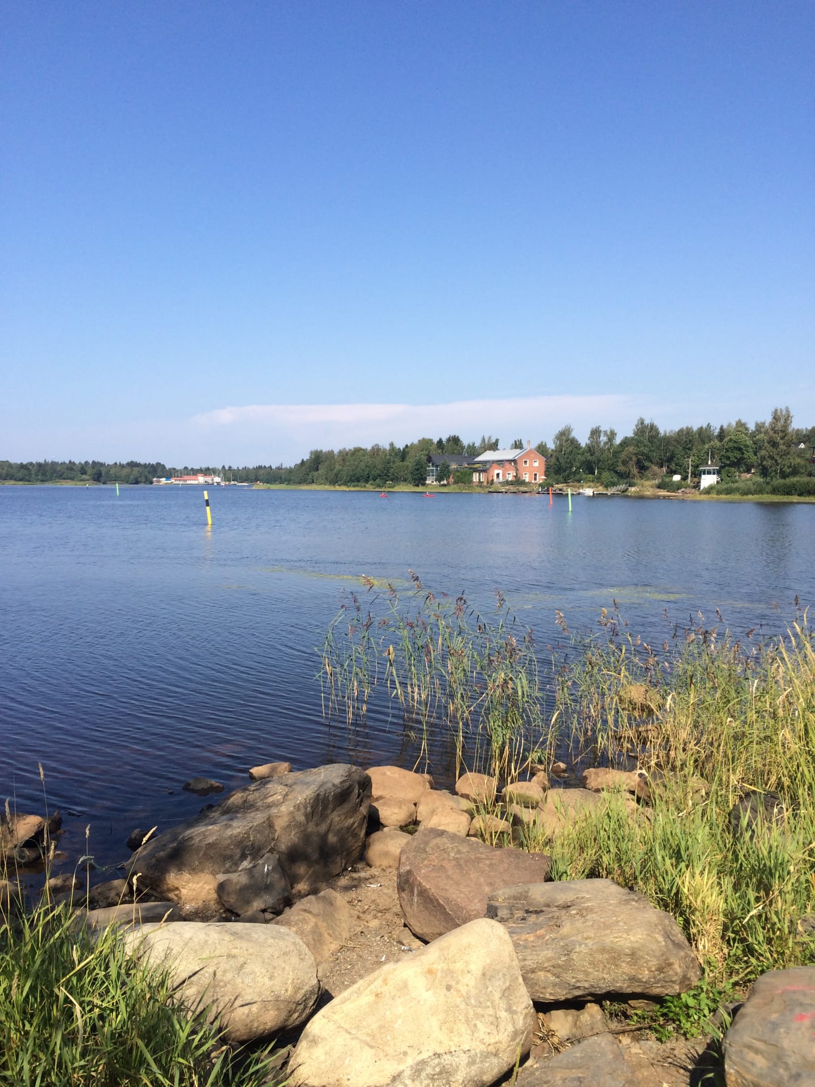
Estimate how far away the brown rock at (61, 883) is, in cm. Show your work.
Edge pixels: (47, 889), (80, 880)
Real size ≈ 40.4 cm
Apparent size = √((80 - 47)² + (889 - 880)²) = 34 px
Focal length ≈ 760 px
Distance = focal length · real size / apparent size = 760 · 40.4 / 34 = 903.1 cm
